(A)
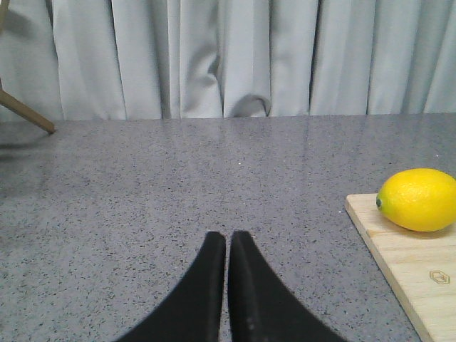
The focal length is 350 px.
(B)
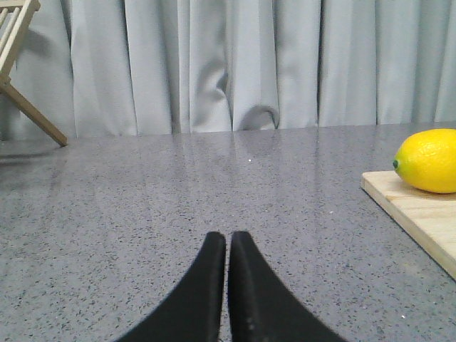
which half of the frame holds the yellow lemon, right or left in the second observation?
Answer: right
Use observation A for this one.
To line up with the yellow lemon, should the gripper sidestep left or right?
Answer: right
